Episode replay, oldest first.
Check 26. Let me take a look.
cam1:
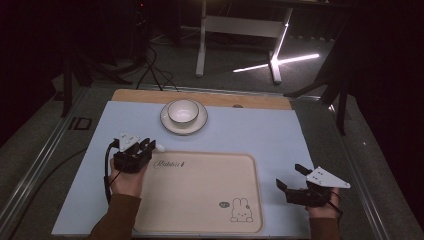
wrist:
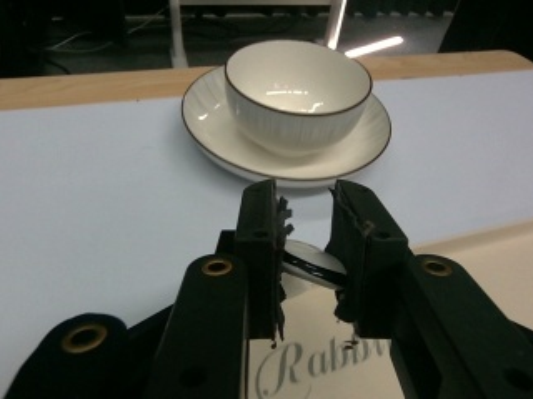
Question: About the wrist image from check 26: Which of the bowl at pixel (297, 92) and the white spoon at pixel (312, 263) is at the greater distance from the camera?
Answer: bowl

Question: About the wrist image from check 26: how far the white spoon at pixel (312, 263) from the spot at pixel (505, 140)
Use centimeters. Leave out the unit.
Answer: 37.0

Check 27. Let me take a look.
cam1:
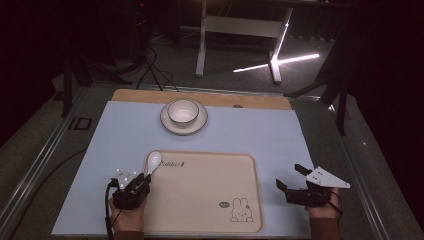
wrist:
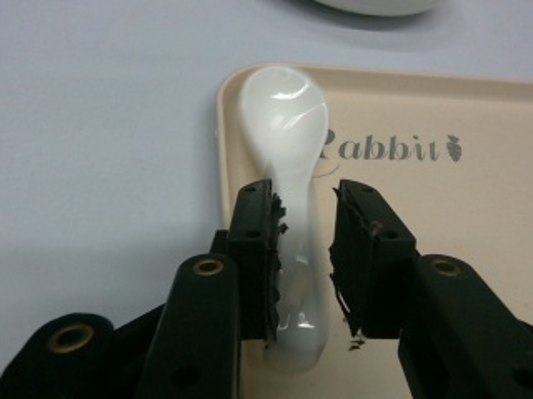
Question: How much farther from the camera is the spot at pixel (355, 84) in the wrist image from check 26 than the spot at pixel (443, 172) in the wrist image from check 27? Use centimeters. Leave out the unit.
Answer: 11.6

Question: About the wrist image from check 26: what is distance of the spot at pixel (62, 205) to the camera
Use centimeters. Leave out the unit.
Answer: 26.1

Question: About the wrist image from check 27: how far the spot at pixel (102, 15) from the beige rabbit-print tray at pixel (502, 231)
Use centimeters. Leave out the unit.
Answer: 25.0

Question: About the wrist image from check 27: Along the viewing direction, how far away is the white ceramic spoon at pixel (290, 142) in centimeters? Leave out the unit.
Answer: 16.6

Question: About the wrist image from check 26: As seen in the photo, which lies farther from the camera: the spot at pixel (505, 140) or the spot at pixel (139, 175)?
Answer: spot at pixel (505, 140)

